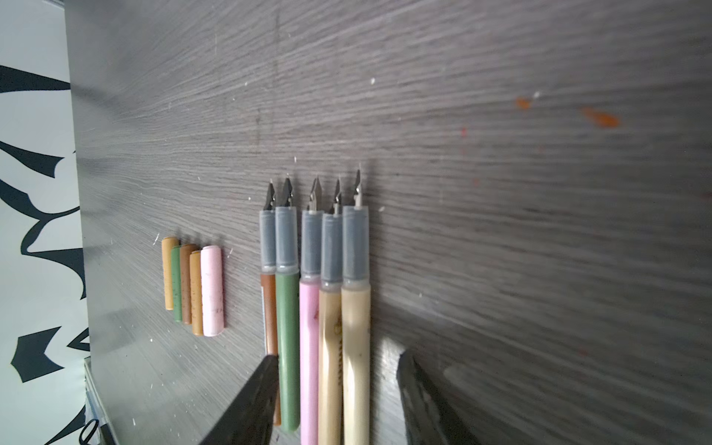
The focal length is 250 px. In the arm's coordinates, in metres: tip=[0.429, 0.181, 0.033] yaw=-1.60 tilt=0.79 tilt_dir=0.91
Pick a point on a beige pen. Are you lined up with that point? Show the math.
Beige pen: at (330, 291)
Where the gripper would land, going straight down: (346, 361)
Offset right in the picture ~ -0.008 m
Offset up in the picture ~ 0.025 m
Picture right, in the arm's axes = (cos(yaw), sin(yaw)) = (cos(-1.60), sin(-1.60)) = (-0.029, -1.000)
Picture up, in the arm's axes = (-sin(yaw), cos(yaw)) = (1.000, -0.029)
Move = offset right * picture right + offset up * picture up = -0.008 * (-0.029, -1.000) + 0.025 * (1.000, -0.029) = (0.025, 0.007) m
Target = tip + move = (0.429, 0.181) + (0.025, 0.007) = (0.454, 0.188) m
Length of the move = sqrt(0.025**2 + 0.007**2) = 0.026 m
Lined up (within 0.02 m)? 0.026 >= 0.02, so no
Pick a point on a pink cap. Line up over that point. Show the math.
Pink cap: at (211, 254)
Where the gripper would land, going straight down: (346, 361)
Offset right in the picture ~ -0.113 m
Offset up in the picture ~ 0.029 m
Picture right, in the arm's axes = (cos(yaw), sin(yaw)) = (cos(-1.60), sin(-1.60)) = (-0.029, -1.000)
Picture up, in the arm's axes = (-sin(yaw), cos(yaw)) = (1.000, -0.029)
Move = offset right * picture right + offset up * picture up = -0.113 * (-0.029, -1.000) + 0.029 * (1.000, -0.029) = (0.032, 0.112) m
Target = tip + move = (0.429, 0.181) + (0.032, 0.112) = (0.461, 0.293) m
Length of the move = sqrt(0.032**2 + 0.112**2) = 0.116 m
Lined up already (within 0.02 m)? 0.116 >= 0.02, so no
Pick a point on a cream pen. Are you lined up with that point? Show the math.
Cream pen: at (357, 286)
Where the gripper would land, going straight down: (346, 361)
Offset right in the picture ~ 0.005 m
Offset up in the picture ~ 0.028 m
Picture right, in the arm's axes = (cos(yaw), sin(yaw)) = (cos(-1.60), sin(-1.60)) = (-0.029, -1.000)
Picture up, in the arm's axes = (-sin(yaw), cos(yaw)) = (1.000, -0.029)
Move = offset right * picture right + offset up * picture up = 0.005 * (-0.029, -1.000) + 0.028 * (1.000, -0.029) = (0.028, -0.006) m
Target = tip + move = (0.429, 0.181) + (0.028, -0.006) = (0.457, 0.175) m
Length of the move = sqrt(0.028**2 + (-0.006)**2) = 0.029 m
Lined up (within 0.02 m)? 0.029 >= 0.02, so no
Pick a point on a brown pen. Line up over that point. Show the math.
Brown pen: at (268, 246)
Where the gripper would land, going straight down: (346, 361)
Offset right in the picture ~ -0.048 m
Offset up in the picture ~ 0.039 m
Picture right, in the arm's axes = (cos(yaw), sin(yaw)) = (cos(-1.60), sin(-1.60)) = (-0.029, -1.000)
Picture up, in the arm's axes = (-sin(yaw), cos(yaw)) = (1.000, -0.029)
Move = offset right * picture right + offset up * picture up = -0.048 * (-0.029, -1.000) + 0.039 * (1.000, -0.029) = (0.040, 0.047) m
Target = tip + move = (0.429, 0.181) + (0.040, 0.047) = (0.469, 0.228) m
Length of the move = sqrt(0.040**2 + 0.047**2) = 0.062 m
Lined up already (within 0.02 m)? 0.062 >= 0.02, so no
